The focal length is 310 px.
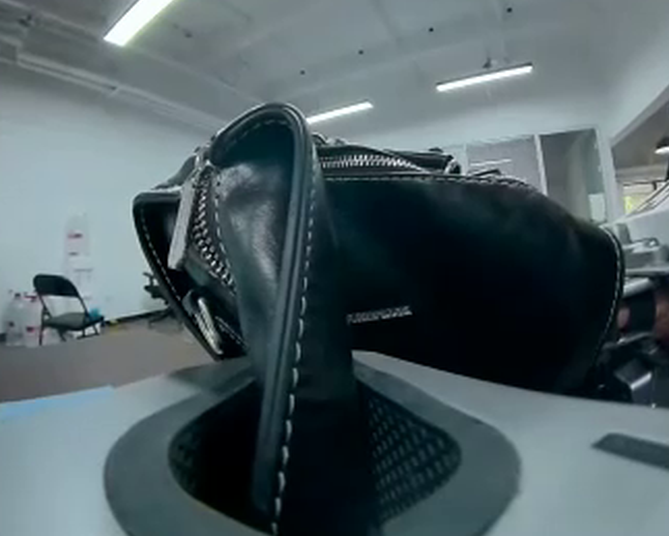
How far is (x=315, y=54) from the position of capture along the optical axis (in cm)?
403.6

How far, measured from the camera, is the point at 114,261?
330.7cm

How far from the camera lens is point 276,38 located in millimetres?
3525

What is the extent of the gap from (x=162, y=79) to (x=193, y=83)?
0.559 meters

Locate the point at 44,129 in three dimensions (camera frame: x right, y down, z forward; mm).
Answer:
(-3215, -1382, 2380)

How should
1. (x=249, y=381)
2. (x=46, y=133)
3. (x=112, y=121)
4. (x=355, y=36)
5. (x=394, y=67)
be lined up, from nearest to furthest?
(x=249, y=381)
(x=46, y=133)
(x=112, y=121)
(x=355, y=36)
(x=394, y=67)

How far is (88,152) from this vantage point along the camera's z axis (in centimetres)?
286.8

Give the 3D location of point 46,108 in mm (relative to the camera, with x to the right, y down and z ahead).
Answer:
(-3233, -1633, 2344)

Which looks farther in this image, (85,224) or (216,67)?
(216,67)

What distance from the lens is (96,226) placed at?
306.8cm

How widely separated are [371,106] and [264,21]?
267.8 centimetres

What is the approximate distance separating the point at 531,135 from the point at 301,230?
5756 mm

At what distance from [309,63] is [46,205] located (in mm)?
4216

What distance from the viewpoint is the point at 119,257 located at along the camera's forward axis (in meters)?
3.348

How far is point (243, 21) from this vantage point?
308.7 cm

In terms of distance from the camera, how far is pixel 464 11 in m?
3.170

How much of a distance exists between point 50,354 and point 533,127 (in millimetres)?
5982

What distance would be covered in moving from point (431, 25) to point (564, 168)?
3.128 metres

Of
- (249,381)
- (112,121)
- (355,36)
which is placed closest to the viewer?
(249,381)

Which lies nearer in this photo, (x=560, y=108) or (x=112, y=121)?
(x=112, y=121)

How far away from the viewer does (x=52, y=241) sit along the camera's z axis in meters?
2.650

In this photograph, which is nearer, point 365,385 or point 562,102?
point 365,385

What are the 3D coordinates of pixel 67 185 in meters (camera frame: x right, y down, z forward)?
(-3.008, -0.801, 2.715)
